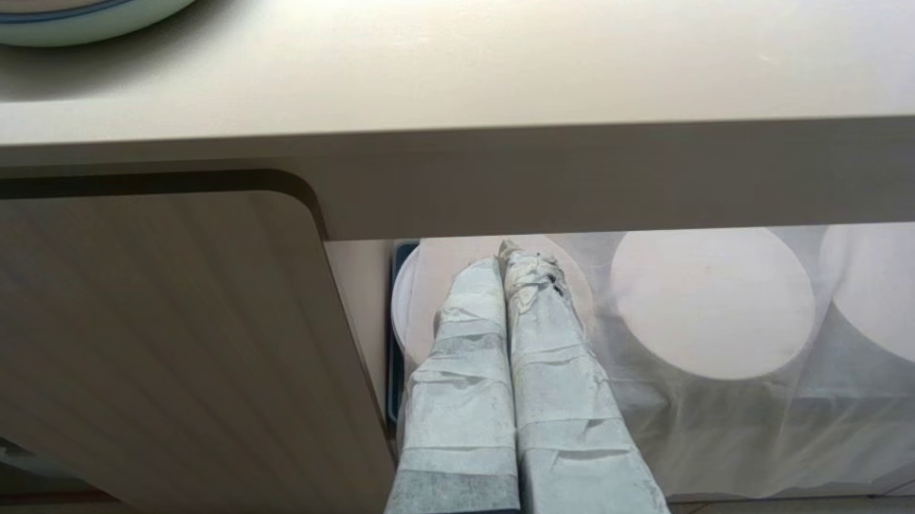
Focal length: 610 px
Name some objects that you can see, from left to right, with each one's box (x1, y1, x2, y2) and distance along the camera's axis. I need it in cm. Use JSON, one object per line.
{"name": "dark blue tray", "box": [386, 240, 419, 433], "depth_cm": 72.2}
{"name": "white round container", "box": [391, 235, 594, 364], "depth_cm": 74.0}
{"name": "white round container", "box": [611, 228, 816, 381], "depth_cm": 71.9}

